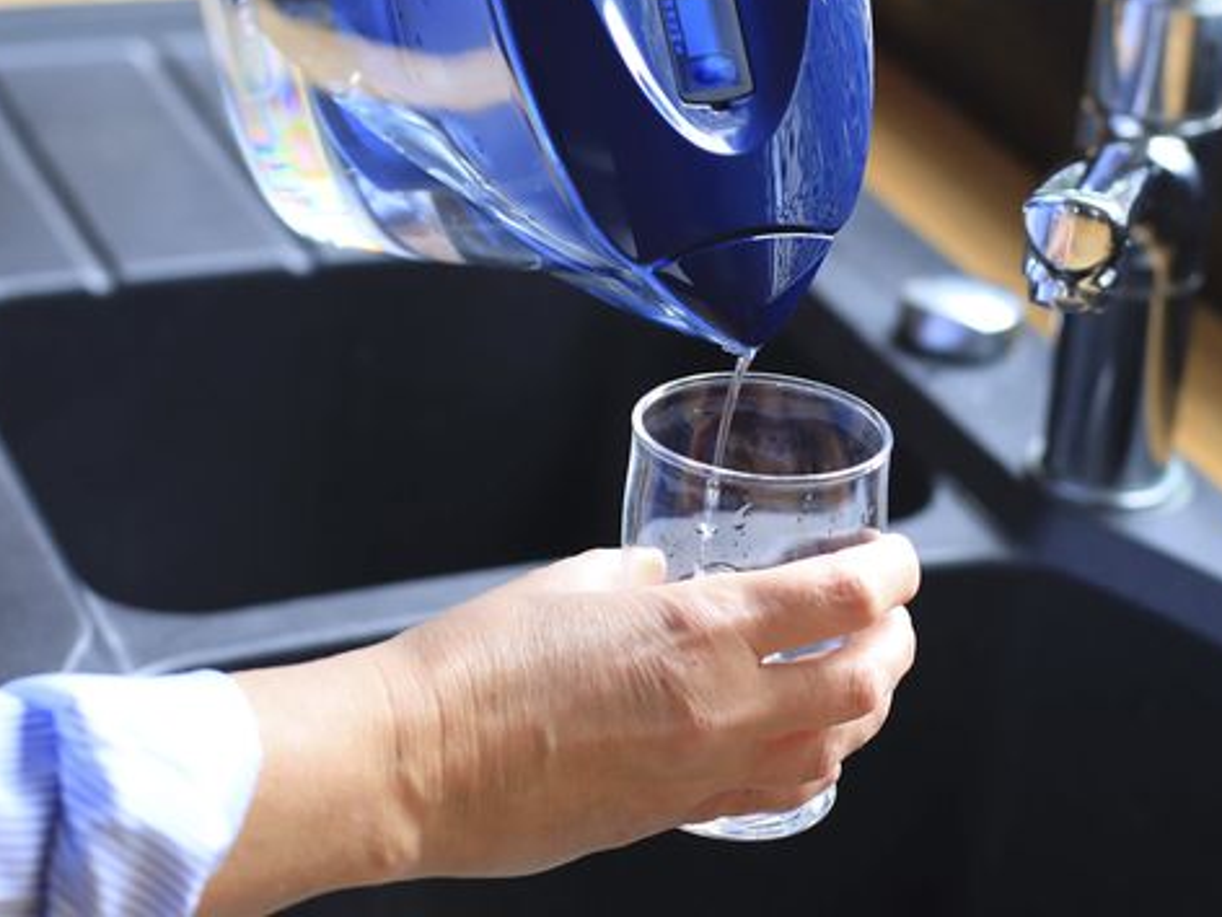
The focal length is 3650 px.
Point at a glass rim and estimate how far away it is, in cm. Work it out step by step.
Position in the image: (757, 475)
Edges: (633, 420), (894, 444)
Size in the image = sqrt((894 - 633)^2 + (444 - 420)^2) = 262 px
Real size: about 7.2 cm
Distance from the camera = focal length * real size / size in the image = 3650 * 7.2 / 262 = 100.3 cm
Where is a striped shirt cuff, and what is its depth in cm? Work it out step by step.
Position in the image: (141, 786)
Edges: (117, 915), (159, 679)
Size in the image = sqrt((159 - 117)^2 + (915 - 679)^2) = 240 px
Real size: about 6.0 cm
Distance from the camera = focal length * real size / size in the image = 3650 * 6.0 / 240 = 91.2 cm
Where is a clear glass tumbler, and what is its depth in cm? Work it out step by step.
Position in the image: (757, 498)
Edges: (752, 379), (767, 840)
Size in the image = sqrt((767 - 752)^2 + (840 - 379)^2) = 461 px
Real size: about 12.7 cm
Distance from the camera = focal length * real size / size in the image = 3650 * 12.7 / 461 = 100.6 cm
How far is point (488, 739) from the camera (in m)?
0.959
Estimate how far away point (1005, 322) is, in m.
1.343
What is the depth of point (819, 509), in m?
0.985
